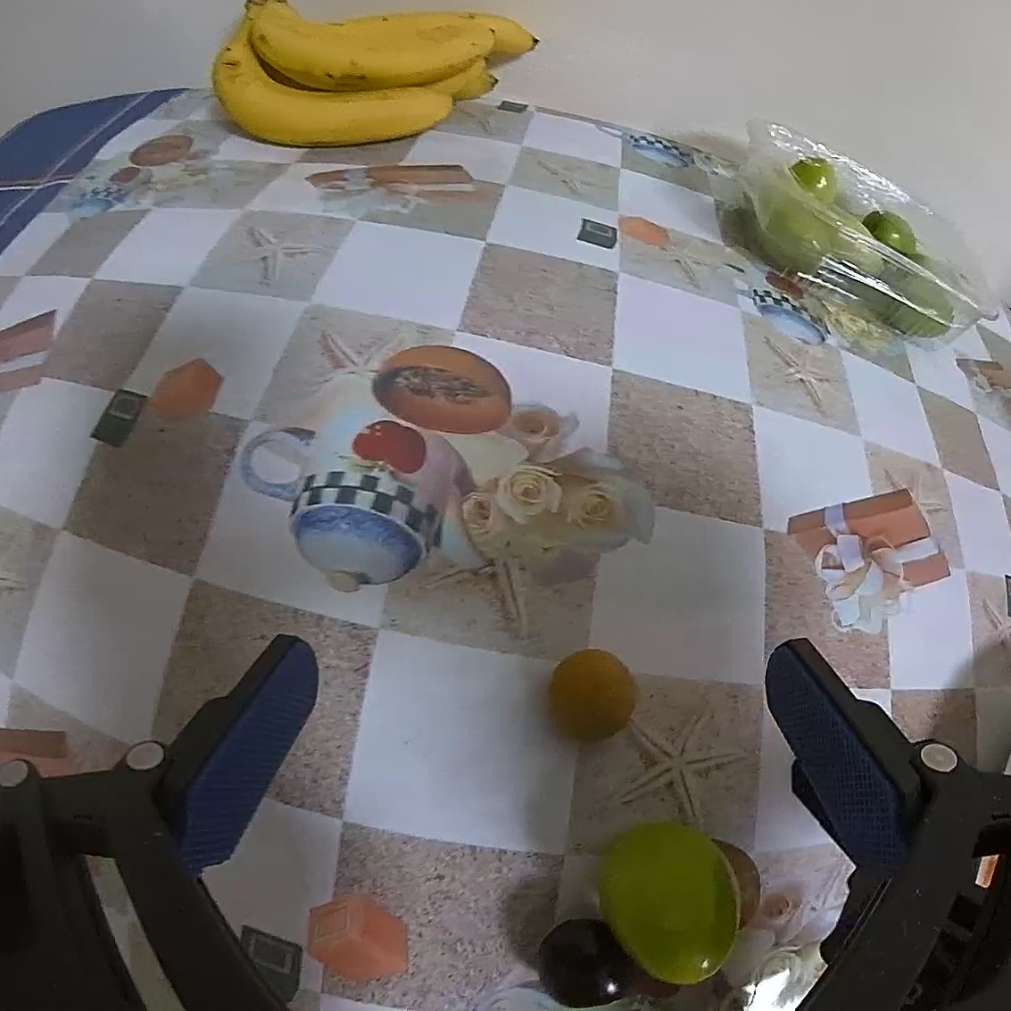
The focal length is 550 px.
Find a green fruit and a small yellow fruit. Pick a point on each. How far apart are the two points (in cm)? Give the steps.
Green fruit: at (668, 901), depth ≈ 10.2 cm
Small yellow fruit: at (591, 692), depth ≈ 14.6 cm
Offset in the image plane ≈ 4.6 cm
Depth offset = 14.6 - 10.2 = 4.4 cm
Straight-line distance = √(offset in the image plane² + depth offset²) = √(4.6² + 4.4²) = 6.4 cm
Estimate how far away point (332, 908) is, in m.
0.117
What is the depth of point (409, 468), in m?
0.190
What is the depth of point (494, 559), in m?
0.181
